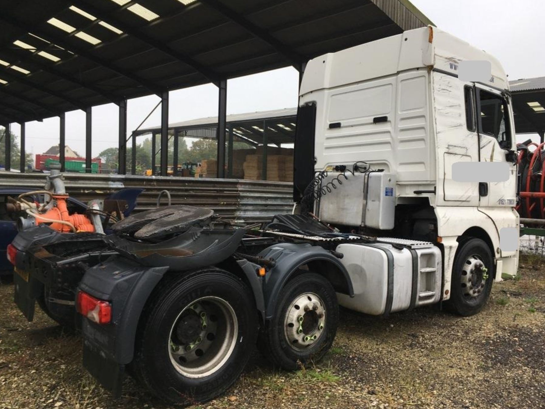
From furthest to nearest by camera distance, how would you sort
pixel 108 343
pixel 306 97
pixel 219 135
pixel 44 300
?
pixel 219 135
pixel 306 97
pixel 44 300
pixel 108 343

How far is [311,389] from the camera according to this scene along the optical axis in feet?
10.4

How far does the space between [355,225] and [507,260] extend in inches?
89.6

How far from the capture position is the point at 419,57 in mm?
4433

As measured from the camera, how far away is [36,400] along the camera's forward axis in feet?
9.69

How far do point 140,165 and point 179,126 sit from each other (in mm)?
34145

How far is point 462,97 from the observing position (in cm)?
474

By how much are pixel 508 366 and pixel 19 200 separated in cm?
544

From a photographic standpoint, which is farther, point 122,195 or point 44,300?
point 122,195

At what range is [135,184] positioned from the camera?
8002mm

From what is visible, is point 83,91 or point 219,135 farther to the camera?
point 83,91

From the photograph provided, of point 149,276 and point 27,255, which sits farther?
point 27,255

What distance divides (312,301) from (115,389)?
164 centimetres

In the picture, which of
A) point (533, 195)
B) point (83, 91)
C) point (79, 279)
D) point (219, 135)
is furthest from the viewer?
point (83, 91)

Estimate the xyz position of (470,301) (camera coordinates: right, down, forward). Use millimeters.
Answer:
(2349, 1151, 4962)

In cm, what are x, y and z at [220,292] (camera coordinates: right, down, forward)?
(-36, 61, 289)

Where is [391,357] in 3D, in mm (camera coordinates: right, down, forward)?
(1092, 1401, 3838)

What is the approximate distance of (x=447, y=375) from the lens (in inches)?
137

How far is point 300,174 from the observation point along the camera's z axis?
582 centimetres

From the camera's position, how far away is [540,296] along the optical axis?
6.08 meters

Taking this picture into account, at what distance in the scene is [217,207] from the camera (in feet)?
29.8

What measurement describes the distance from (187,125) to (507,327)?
2355 cm

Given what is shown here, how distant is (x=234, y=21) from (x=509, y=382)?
8592 mm
